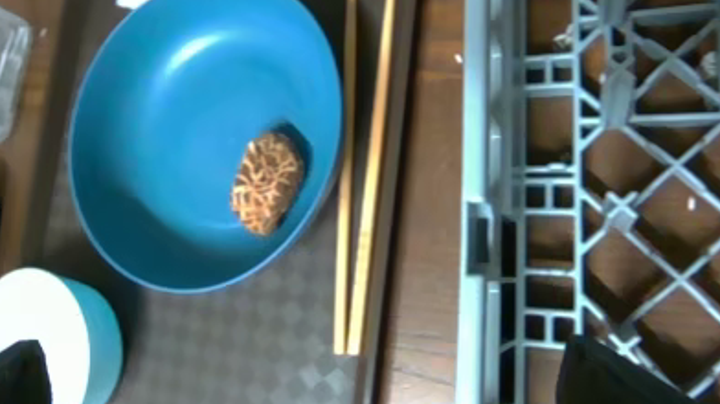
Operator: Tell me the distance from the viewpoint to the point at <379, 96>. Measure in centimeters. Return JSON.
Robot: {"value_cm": 36.7}
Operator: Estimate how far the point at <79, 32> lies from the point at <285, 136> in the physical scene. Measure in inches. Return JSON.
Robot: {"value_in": 8.9}
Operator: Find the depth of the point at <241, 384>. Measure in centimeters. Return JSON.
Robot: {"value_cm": 38.2}
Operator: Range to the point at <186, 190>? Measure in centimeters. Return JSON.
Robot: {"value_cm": 41.3}
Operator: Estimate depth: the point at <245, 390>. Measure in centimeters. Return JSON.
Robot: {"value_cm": 38.1}
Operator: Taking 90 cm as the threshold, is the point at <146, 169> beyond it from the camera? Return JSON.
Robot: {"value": false}
